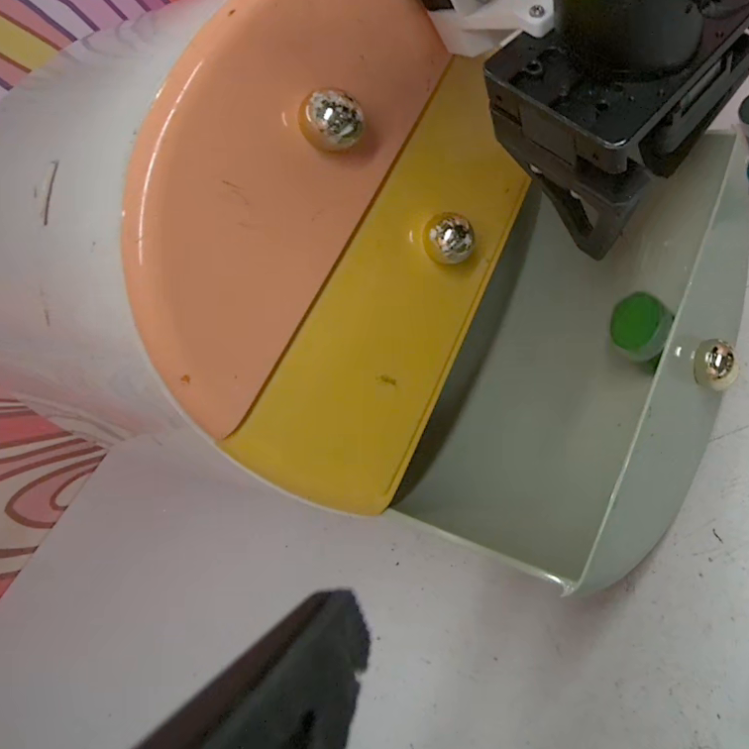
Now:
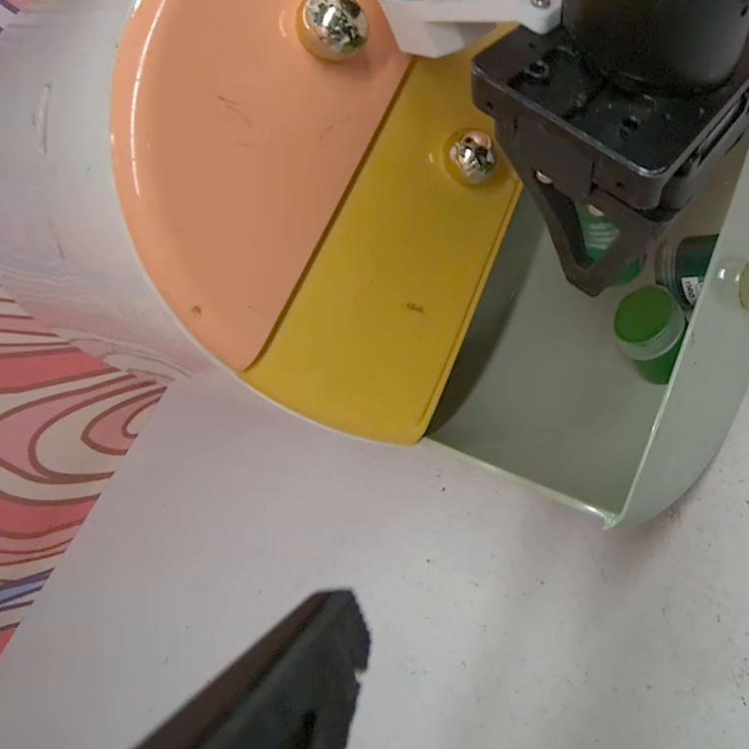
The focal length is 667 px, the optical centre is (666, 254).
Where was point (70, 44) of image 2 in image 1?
[80, 125]
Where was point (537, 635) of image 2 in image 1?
[488, 714]
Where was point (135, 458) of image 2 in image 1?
[61, 532]
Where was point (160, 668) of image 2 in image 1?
out of view
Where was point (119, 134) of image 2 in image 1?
[127, 212]
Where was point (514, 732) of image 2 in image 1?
out of view
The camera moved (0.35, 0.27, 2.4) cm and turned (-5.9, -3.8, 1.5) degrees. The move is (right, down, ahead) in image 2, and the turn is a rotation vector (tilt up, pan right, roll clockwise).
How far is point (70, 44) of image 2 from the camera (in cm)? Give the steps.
In image 1: (80, 125)
Lens distortion: small, but non-square pixels can throw off triangulation
Depth by eye: about 22.1 cm
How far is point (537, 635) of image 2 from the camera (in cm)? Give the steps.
In image 1: (488, 714)
Lens distortion: small, but non-square pixels can throw off triangulation
Depth by eye: about 32.0 cm
